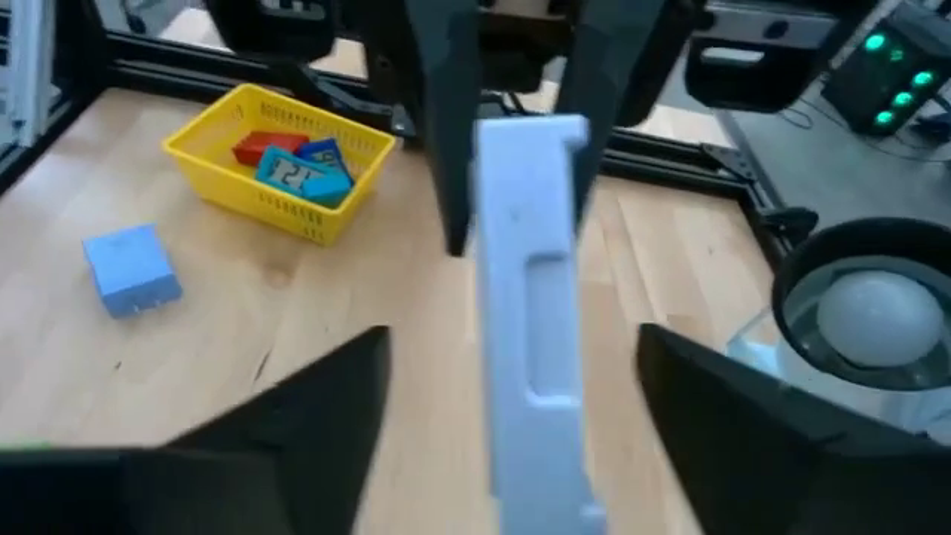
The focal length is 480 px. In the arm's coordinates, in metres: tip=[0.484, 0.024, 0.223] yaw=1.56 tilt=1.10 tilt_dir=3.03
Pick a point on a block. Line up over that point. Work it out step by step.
Block: pixel (529, 268)
Where the gripper would land: (520, 347)
Error right in the image ≈ -0.010 m
Error up in the image ≈ -0.010 m, after correcting for the viewing angle (in raw pixels, the point is above the landing spot)
Image right, in the arm's axes = (cos(yaw), sin(yaw)) = (cos(1.56), sin(1.56)) = (0.011, 1.000)
Image up, in the arm's axes = (-sin(yaw), cos(yaw)) = (-1.000, 0.011)
Move = error right × image right + error up × image up = -0.010 × (0.011, 1.000) + (-0.010) × (-1.000, 0.011) = (0.010, -0.010) m
New position = tip + move = (0.484, 0.024) + (0.010, -0.010) = (0.494, 0.014) m
Length of the move = √(0.010² + (-0.010)²) = 0.014 m
Lined up already (within 0.02 m)? 0.014 < 0.02, so yes
